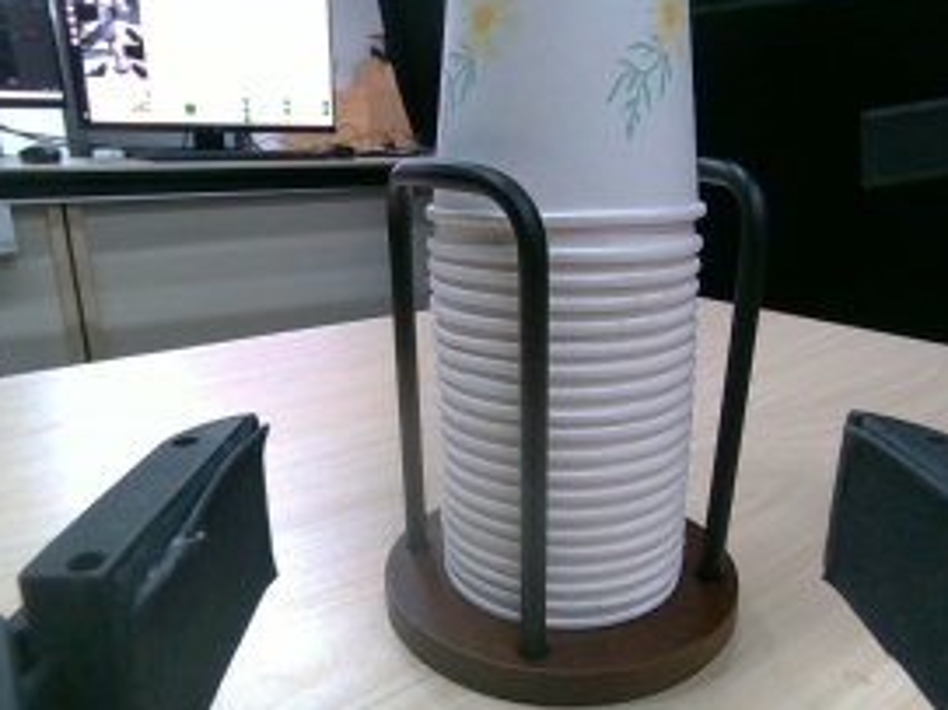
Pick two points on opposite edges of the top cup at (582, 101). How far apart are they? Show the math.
Real span ≈ 5.9 cm
Edges: (442, 101), (690, 101)
Apparent span = 690 - 442 = 248 px
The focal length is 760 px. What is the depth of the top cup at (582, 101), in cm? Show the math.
Depth = focal length · real span / apparent span = 760 · 5.9 / 248 = 18.1 cm
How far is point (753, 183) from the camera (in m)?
0.19
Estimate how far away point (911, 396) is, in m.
0.42
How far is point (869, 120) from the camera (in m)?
0.24
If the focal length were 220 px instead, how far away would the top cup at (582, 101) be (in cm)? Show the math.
Depth = focal length · real span / apparent span = 220 · 5.9 / 248 = 5.2 cm
